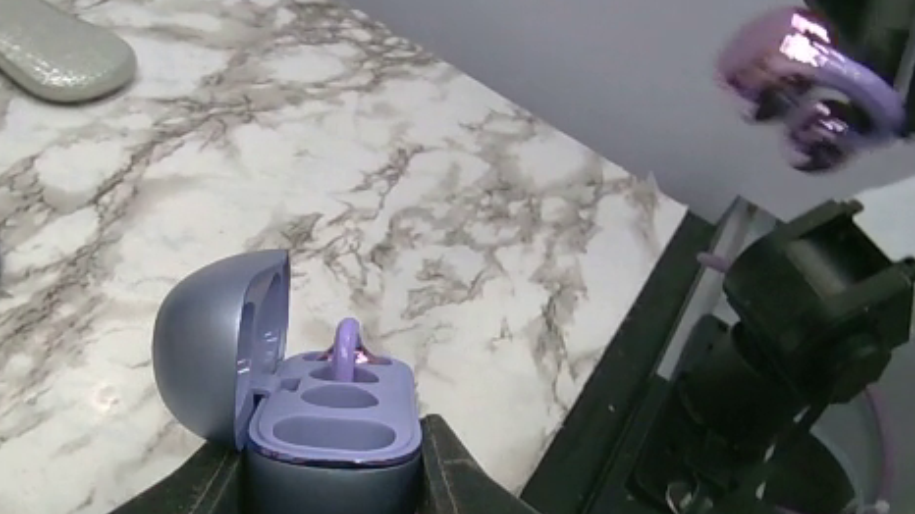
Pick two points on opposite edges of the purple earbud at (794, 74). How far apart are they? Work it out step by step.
Actual size ≈ 2.5 cm
Opposite edges: (749, 25), (862, 147)
Size in the image = √((862 - 749)² + (147 - 25)²) = 166 px
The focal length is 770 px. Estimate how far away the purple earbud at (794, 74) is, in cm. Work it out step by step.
Depth = focal length · actual size / size in the image = 770 · 2.5 / 166 = 11.6 cm
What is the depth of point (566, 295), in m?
0.541
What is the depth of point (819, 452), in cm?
51.3
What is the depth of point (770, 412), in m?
0.440
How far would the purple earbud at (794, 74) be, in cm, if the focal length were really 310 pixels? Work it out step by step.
Depth = focal length · actual size / size in the image = 310 · 2.5 / 166 = 4.7 cm
